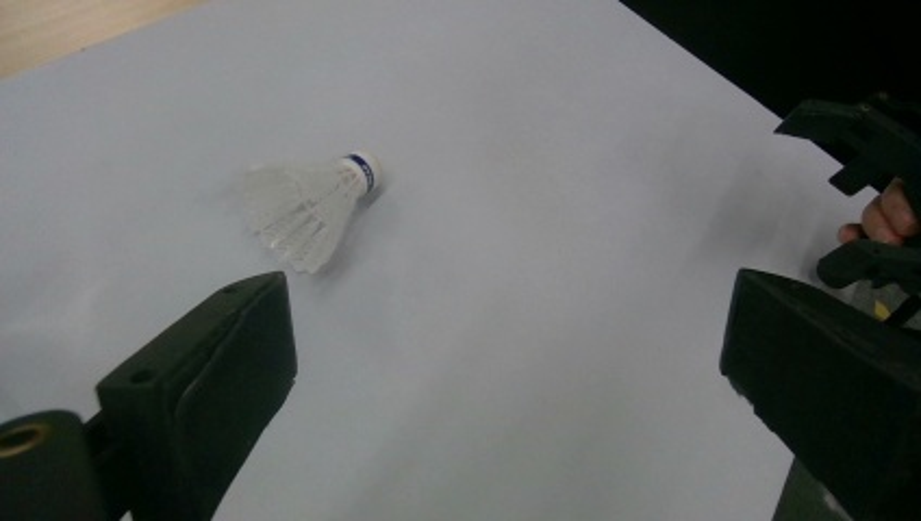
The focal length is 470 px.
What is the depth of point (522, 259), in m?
0.306
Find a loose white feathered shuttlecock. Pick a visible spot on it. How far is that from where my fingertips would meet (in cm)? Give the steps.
Where the fingertips would meet: pixel (501, 291), depth ≈ 11.4 cm
Loose white feathered shuttlecock: pixel (316, 205), depth ≈ 27.5 cm
Ahead = object depth - fingertip depth = 27.5 - 11.4 = 16.1 cm
Right of the fingertips ≈ -9.4 cm
Down from the fingertips ≈ -4.0 cm
Distance = sqrt(ahead^2 + right^2 + down^2) = sqrt(16.1^2 + (-9.4)^2 + (-4.0)^2) = 19.1 cm
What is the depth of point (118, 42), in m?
0.302
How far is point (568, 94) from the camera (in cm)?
38.3
